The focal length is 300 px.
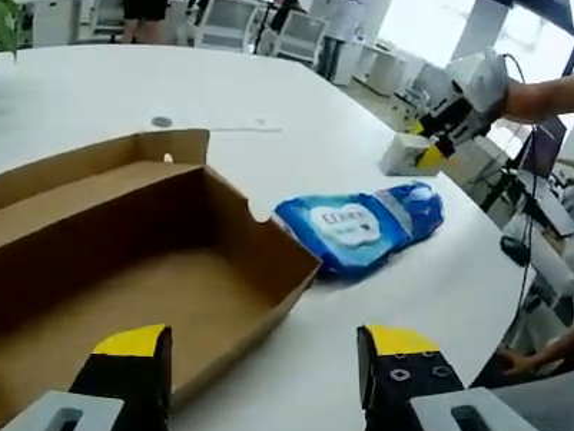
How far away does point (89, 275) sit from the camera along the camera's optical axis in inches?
9.50

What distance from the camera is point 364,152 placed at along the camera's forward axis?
2.191ft

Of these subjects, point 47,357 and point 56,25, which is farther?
point 56,25

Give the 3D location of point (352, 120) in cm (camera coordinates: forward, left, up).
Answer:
(80.9, -18.8, 26.3)

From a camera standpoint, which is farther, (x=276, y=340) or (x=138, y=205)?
(x=276, y=340)

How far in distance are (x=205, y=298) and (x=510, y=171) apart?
2.998ft

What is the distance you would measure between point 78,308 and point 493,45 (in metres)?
5.422

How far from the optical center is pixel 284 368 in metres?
0.257

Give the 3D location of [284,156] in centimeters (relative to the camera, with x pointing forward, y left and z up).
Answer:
(53.2, 0.5, 10.4)

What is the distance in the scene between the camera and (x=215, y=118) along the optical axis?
56.3 cm

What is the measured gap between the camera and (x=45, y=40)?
1.797 metres

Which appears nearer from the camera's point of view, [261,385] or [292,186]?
[261,385]

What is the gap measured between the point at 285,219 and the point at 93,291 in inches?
9.07

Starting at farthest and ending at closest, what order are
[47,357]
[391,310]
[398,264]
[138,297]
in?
1. [398,264]
2. [391,310]
3. [138,297]
4. [47,357]

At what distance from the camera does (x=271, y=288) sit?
293 millimetres

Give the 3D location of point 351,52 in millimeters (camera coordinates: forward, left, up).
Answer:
(3631, -911, 2200)

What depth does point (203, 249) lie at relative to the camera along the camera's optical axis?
1.058 ft

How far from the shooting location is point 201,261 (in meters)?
0.311

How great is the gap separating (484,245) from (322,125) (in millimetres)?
469

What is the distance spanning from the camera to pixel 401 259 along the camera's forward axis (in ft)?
1.404

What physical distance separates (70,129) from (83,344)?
37.0 cm

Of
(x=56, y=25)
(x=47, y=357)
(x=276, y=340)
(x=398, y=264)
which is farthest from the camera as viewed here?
(x=56, y=25)

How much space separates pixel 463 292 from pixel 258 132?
471mm
